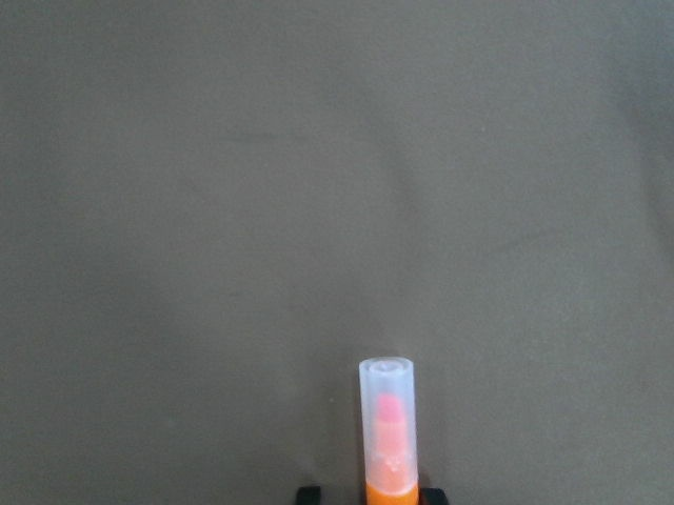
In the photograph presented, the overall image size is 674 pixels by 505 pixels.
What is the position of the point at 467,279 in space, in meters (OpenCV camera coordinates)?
(0.039, 0.007, 0.148)

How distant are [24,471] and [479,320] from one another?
0.145 metres

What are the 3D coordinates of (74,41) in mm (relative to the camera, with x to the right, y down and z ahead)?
(-73, -59, 135)

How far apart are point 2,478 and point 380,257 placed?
132mm

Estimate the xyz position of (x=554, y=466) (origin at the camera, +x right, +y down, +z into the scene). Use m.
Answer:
(0.069, 0.067, 0.156)

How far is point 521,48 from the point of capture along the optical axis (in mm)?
142

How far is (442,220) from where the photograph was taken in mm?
146

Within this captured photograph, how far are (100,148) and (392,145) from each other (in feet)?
0.272

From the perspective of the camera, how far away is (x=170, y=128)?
0.139 meters

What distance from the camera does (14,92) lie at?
13.5 centimetres

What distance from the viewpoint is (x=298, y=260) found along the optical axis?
0.145m

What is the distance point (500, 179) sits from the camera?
0.478 feet

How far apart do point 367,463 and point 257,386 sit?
3.9 cm

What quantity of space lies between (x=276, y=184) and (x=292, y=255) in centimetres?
2.1

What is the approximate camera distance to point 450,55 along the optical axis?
0.463 feet

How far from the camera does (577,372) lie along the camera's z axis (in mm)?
153

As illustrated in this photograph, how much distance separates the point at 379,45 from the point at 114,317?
4.33 inches

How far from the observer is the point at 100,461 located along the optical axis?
0.148m
